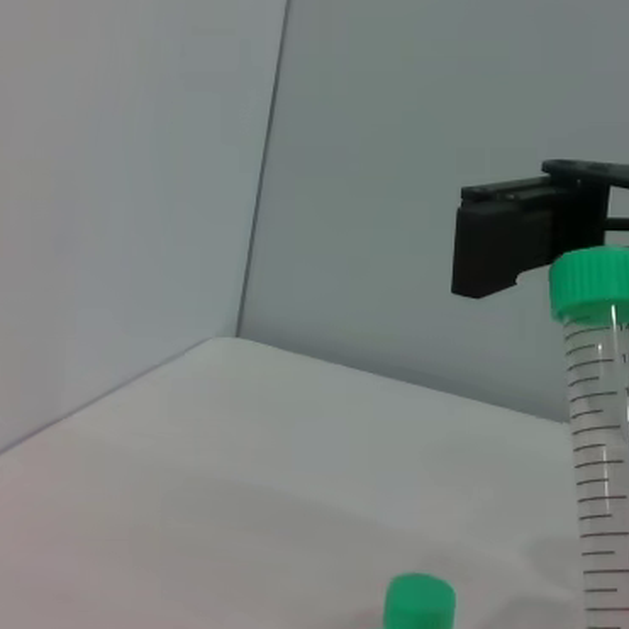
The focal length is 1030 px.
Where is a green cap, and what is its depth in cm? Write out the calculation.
Position in the image: (421, 601)
Edges: (385, 603), (455, 603)
Size in the image = 455 − 385 = 70 px
Physical size ≈ 2.0 cm
Distance = focal length × physical size ÷ size in the image = 1030 × 2.0 ÷ 70 = 29.4 cm
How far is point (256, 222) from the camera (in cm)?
87.8
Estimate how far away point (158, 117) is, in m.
0.671
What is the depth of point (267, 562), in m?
0.531
